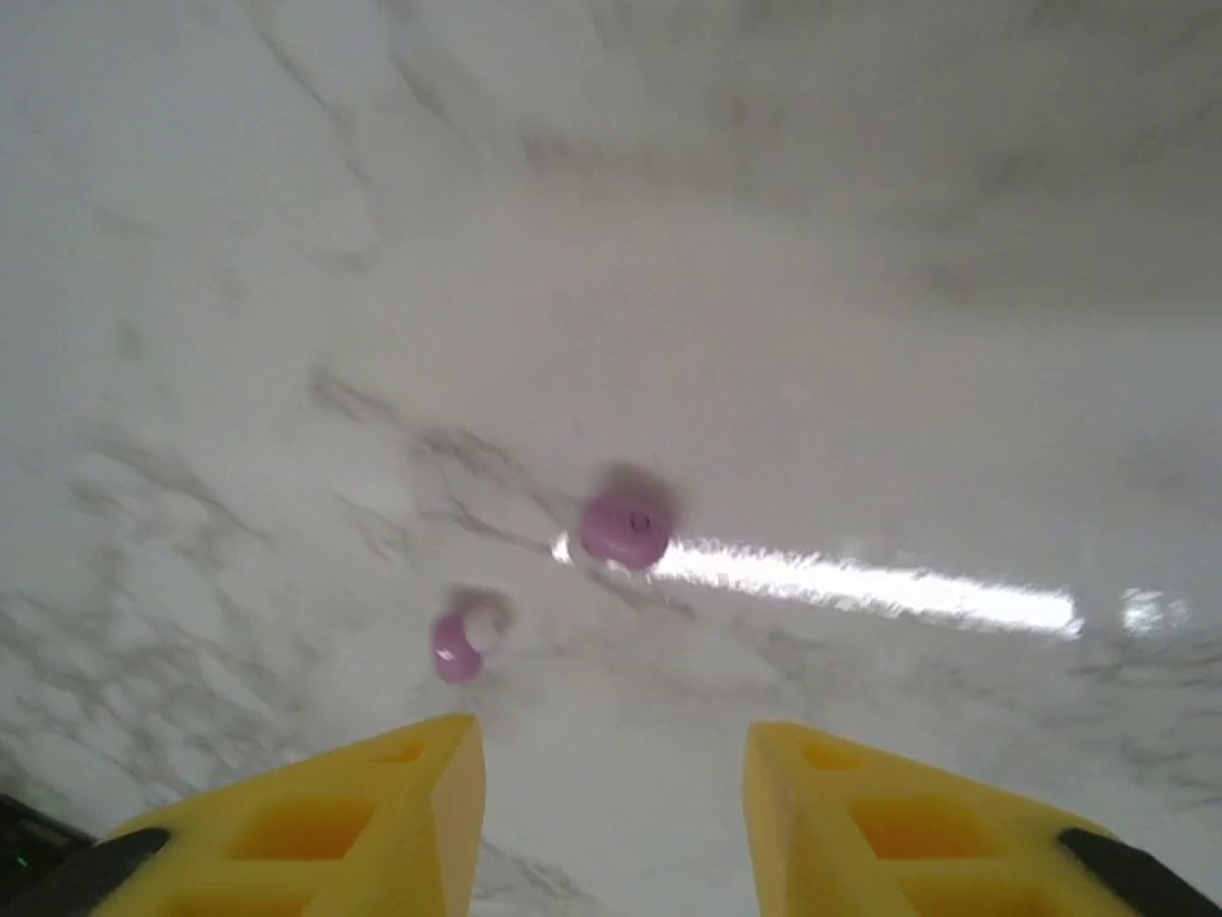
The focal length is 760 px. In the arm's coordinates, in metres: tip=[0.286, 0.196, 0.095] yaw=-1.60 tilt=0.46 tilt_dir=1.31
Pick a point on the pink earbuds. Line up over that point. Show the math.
Pink earbuds: at (625, 526)
Spot straight below the gripper: (785, 505)
Offset right in the image ~ -0.033 m
Offset up in the image ~ -0.007 m
Image right, in the arm's axes = (cos(yaw), sin(yaw)) = (cos(-1.60), sin(-1.60)) = (-0.029, -1.000)
Image up, in the arm's axes = (-sin(yaw), cos(yaw)) = (1.000, -0.029)
Move = offset right * image right + offset up * image up = -0.033 * (-0.029, -1.000) + (-0.007) * (1.000, -0.029) = (-0.006, 0.033) m
Goal = tip + move = (0.286, 0.196) + (-0.006, 0.033) = (0.280, 0.229) m
Distance to move = sqrt((-0.006)**2 + 0.033**2) = 0.034 m
Lined up already (within 0.02 m)? 0.034 >= 0.02, so no
